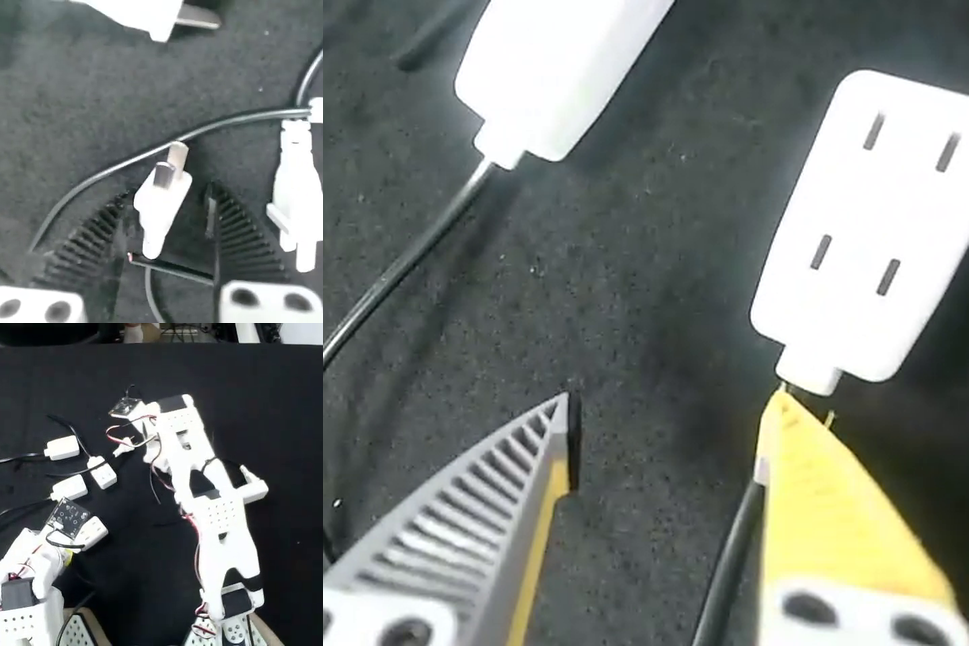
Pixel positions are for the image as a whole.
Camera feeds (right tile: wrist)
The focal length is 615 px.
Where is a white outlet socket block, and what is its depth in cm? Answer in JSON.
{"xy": [889, 224], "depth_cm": 10.5}
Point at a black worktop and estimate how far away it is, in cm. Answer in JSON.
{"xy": [634, 271], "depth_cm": 14.4}
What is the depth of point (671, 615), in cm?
14.2
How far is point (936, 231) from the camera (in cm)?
10.2
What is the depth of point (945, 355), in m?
0.121
